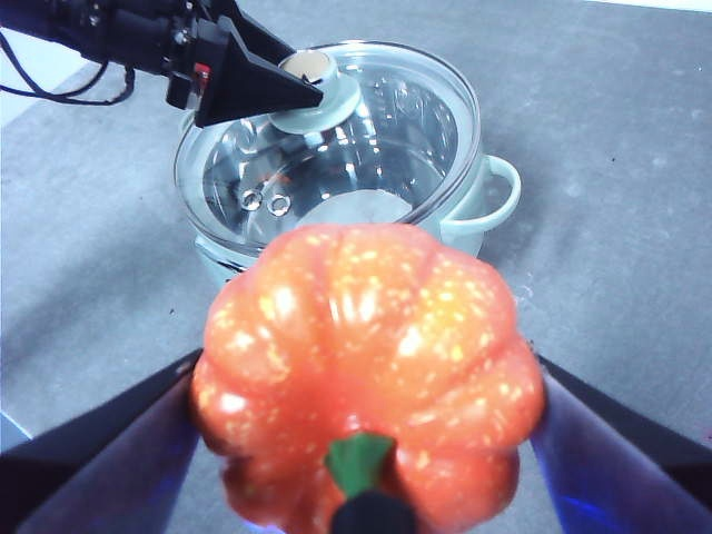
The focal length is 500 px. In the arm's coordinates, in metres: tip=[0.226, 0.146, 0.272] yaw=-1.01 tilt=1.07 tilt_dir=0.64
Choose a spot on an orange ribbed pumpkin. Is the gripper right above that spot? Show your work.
Orange ribbed pumpkin: at (367, 368)
Going straight down, the gripper lands at: (364, 362)
Error right in the image ≈ 0.006 m
Error up in the image ≈ -0.023 m
Image right, in the arm's axes = (cos(yaw), sin(yaw)) = (cos(-1.01), sin(-1.01)) = (0.532, -0.847)
Image up, in the arm's axes = (-sin(yaw), cos(yaw)) = (0.847, 0.532)
Move = error right · image right + error up · image up = 0.006 · (0.532, -0.847) + (-0.023) · (0.847, 0.532) = (-0.016, -0.017) m
New position = tip + move = (0.226, 0.146) + (-0.016, -0.017) = (0.210, 0.129) m
Length of the move = √((-0.016)² + (-0.017)²) = 0.023 m
Lined up (within 0.02 m)? 0.023 ≥ 0.02, so no
